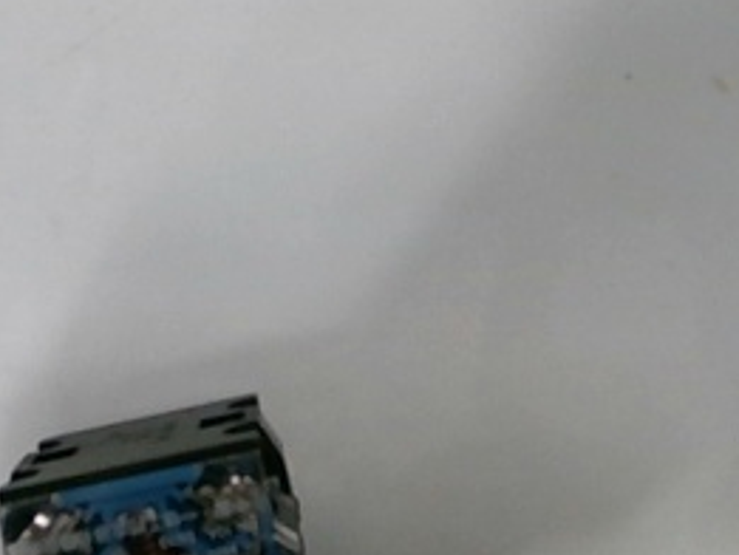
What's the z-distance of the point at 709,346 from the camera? 16.4 centimetres
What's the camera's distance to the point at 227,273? 15.7 centimetres
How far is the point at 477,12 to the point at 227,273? 5.1 centimetres
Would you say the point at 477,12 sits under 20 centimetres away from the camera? Yes
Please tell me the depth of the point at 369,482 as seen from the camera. 16.5 centimetres
